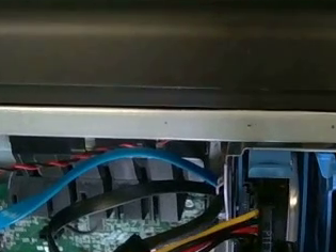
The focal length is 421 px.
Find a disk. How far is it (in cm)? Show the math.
Location: (272, 174)
Endpoints: (248, 163), (292, 164)
Size in pixels = sqrt((292 - 248)^2 + (164 - 163)^2) = 44 px
Actual size ≈ 1.6 cm
Distance from the camera = focal length * actual size / size in pixels = 421 * 1.6 / 44 = 15.3 cm
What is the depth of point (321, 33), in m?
0.134
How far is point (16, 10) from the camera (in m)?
0.140
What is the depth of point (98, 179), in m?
0.230
